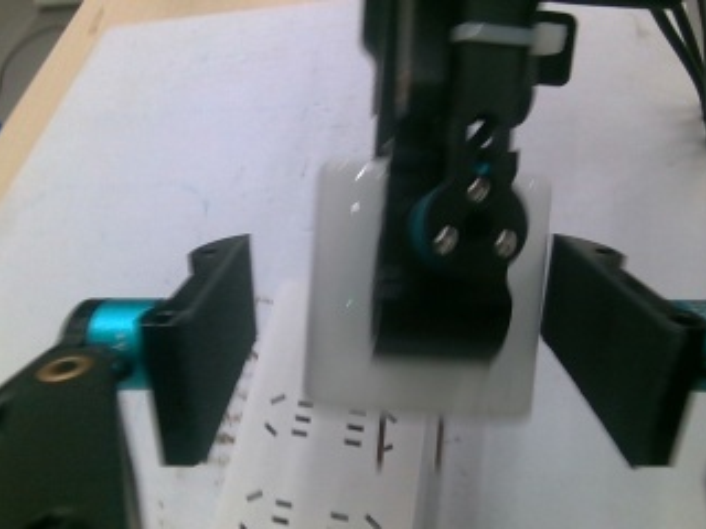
Measure the straight-line distance from the spot at <329, 393> to the power strip located at <332, 486>. -> 9.3 cm
What distance is the power strip located at <332, 486> from the camera at? -> 20.1 cm
Which object lies further away from the lens, the spot at <206, 184> or the spot at <329, 393>? -> the spot at <206, 184>
How far into the scene is the spot at <80, 166>, counting from the camera? -> 38.7 cm
What's the distance from my viewpoint to the spot at <475, 236>? -> 8.7 cm
What's the camera's distance to the spot at <135, 234>? -> 33.6 cm
